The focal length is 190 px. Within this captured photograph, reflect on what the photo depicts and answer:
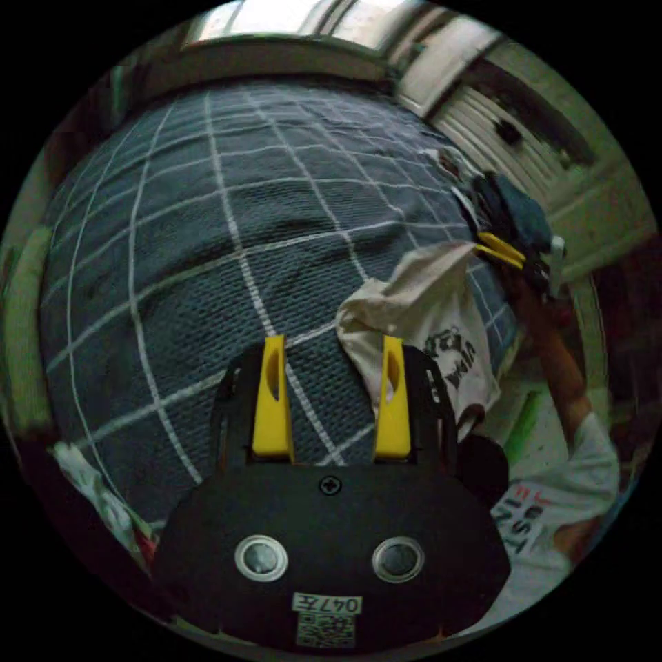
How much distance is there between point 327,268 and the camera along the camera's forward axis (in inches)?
13.36

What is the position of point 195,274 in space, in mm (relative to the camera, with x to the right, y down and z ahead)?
(-224, -98, 255)

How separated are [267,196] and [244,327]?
286 mm

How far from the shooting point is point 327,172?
40.7cm

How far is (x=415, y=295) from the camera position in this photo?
1.131 ft

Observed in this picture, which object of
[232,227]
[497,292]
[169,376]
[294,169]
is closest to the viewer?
[169,376]

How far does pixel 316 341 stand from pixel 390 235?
0.315 m

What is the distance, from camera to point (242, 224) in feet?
0.968

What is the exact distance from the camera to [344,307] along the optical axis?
318mm

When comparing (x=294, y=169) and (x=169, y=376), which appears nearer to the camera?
(x=169, y=376)

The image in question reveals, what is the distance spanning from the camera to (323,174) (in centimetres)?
40.0

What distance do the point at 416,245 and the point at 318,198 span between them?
0.264 m

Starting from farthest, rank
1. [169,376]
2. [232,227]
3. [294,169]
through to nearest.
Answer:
[294,169]
[232,227]
[169,376]

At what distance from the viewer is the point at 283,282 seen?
0.996 ft

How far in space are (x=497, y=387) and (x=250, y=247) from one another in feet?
2.299

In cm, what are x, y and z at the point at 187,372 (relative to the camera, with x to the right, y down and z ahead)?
(-21.0, 5.4, 22.7)

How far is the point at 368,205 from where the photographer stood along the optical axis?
424 millimetres

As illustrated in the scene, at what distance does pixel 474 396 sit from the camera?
1.249 ft

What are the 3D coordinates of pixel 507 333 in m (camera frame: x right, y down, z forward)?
(0.618, -0.006, 0.527)

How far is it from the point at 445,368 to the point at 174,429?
19.40 inches

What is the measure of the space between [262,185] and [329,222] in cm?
17.5

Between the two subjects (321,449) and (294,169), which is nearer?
(321,449)

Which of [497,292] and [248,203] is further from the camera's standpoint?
[497,292]
